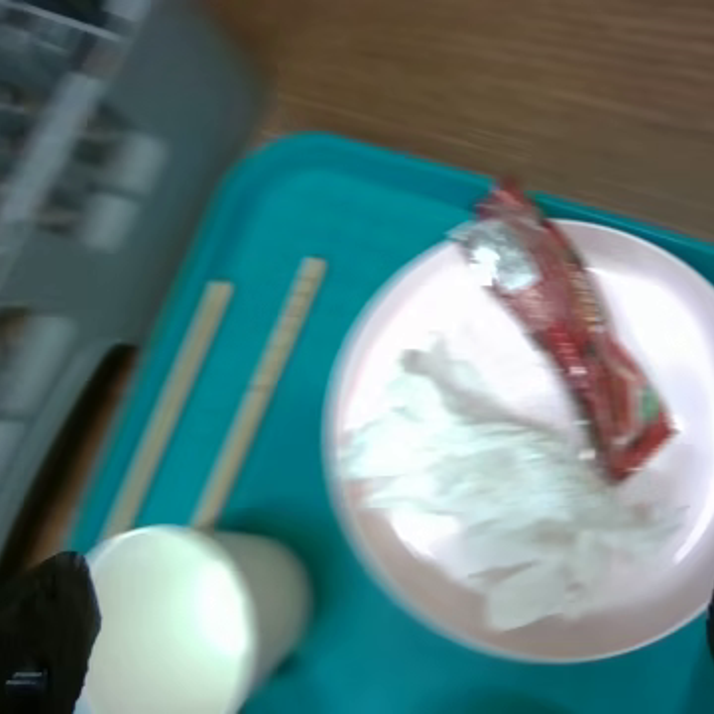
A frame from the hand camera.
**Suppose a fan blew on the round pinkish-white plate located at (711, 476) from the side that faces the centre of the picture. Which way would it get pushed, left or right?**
right

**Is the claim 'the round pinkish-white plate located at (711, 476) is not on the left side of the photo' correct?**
yes

